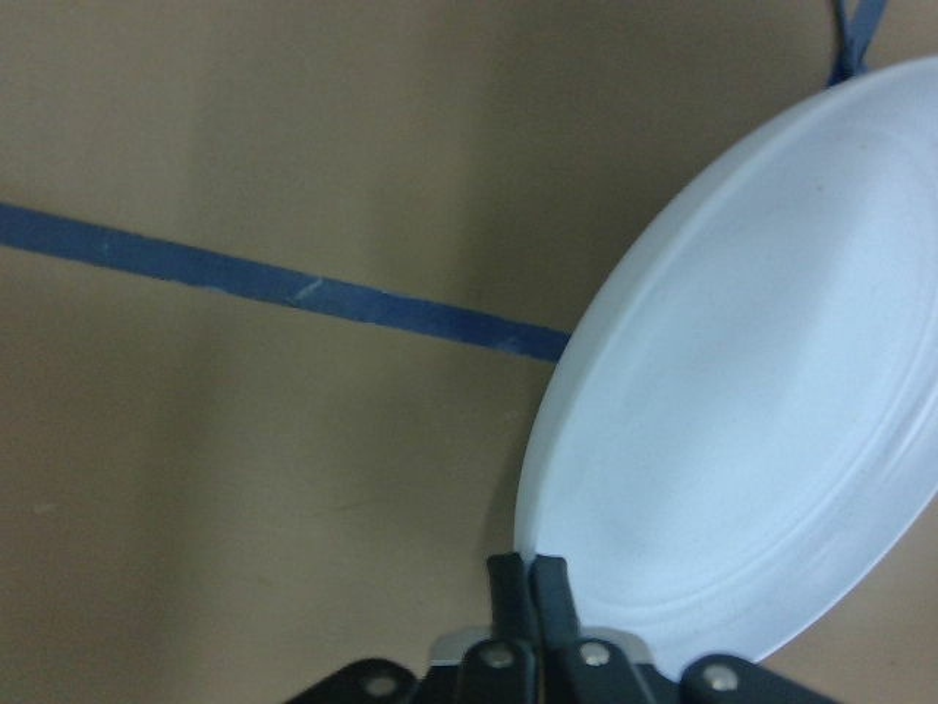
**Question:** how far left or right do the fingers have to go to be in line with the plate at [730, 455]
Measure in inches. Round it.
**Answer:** 3 in to the right.

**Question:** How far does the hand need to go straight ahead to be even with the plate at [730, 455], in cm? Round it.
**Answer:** 6 cm.

